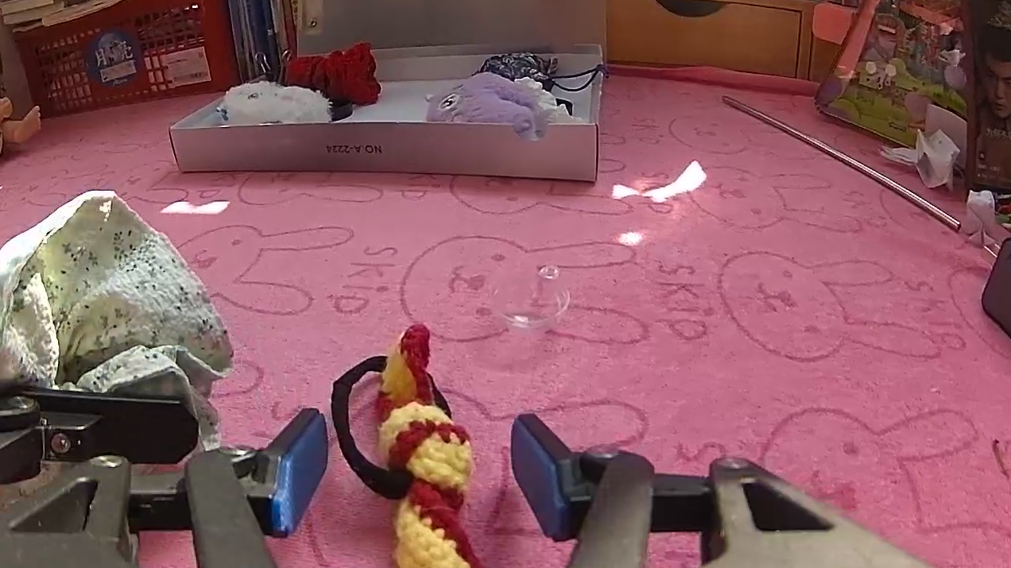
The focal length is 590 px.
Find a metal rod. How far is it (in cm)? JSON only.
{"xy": [923, 204], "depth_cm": 27.0}
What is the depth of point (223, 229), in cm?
32.2
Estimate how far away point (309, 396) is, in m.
0.205
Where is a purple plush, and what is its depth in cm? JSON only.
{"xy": [486, 96], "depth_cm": 35.6}
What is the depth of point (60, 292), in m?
0.139
